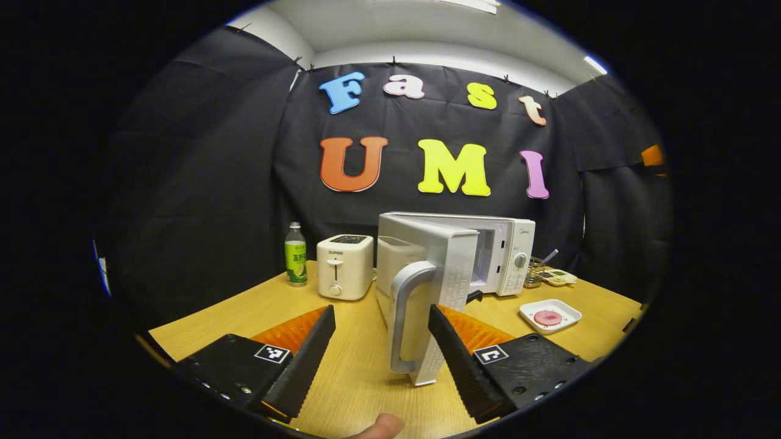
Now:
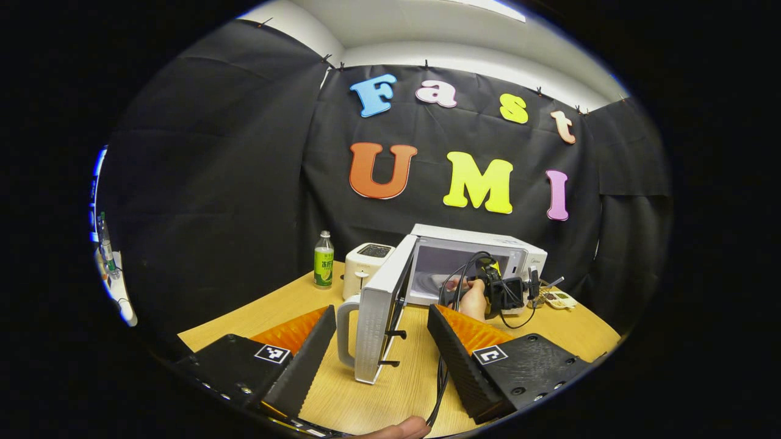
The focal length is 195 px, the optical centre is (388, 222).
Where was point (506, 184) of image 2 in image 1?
[481, 167]
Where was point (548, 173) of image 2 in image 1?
[522, 153]
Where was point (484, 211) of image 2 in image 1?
[461, 195]
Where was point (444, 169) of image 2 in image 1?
[416, 157]
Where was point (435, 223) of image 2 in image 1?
[412, 210]
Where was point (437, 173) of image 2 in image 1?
[409, 161]
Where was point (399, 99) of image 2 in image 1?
[367, 94]
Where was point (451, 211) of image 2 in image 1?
[427, 197]
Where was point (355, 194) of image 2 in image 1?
[327, 188]
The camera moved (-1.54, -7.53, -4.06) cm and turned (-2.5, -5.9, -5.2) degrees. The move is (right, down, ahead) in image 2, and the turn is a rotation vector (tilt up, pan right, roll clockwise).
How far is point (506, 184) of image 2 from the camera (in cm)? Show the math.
Same point in image 1: (481, 167)
Lens distortion: too large to triangulate
Estimated depth ≈ 77.6 cm
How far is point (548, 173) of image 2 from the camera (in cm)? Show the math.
Same point in image 1: (522, 153)
Lens distortion: too large to triangulate
Estimated depth ≈ 70.1 cm
